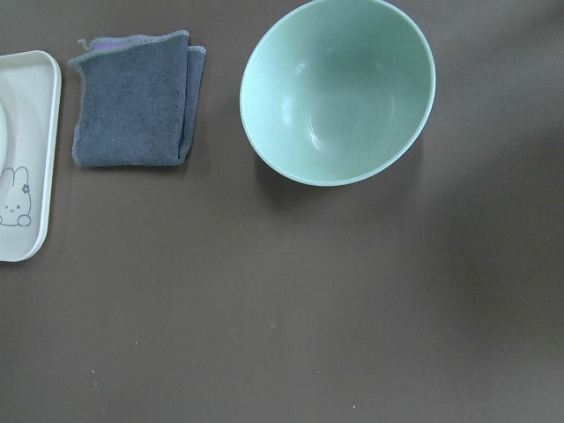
**Could you tell me how far apart the spot at <249, 347> and the spot at <182, 46> really are (meters)? Tell me briefly.**
Somewhere around 0.275 metres.

**How far apart, point to point, are the spot at <64, 233> and the spot at <293, 23> (meters)? Tell me briefly.**
Roughly 0.297 metres in a straight line.

**Taking 0.69 metres as the threshold, is the spot at <101, 176> beyond it from the camera?**
No

**Distance of the spot at <64, 233> from the lens (meters)? Tell me briefly.**
The depth is 0.407 metres.

**Is the spot at <293, 23> further away from the camera than the spot at <178, 150>?**
No

**Which one is less deep in the scene, the spot at <341, 154> or the spot at <182, 46>? Tell me briefly.**
the spot at <341, 154>

